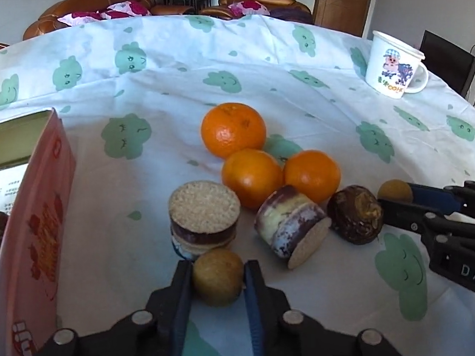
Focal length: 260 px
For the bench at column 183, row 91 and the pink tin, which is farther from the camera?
The bench is deeper.
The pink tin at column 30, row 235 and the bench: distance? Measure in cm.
Around 21.7 cm.
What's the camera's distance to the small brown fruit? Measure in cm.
The small brown fruit sits about 10.5 cm away.
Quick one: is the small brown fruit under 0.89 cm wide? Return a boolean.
False
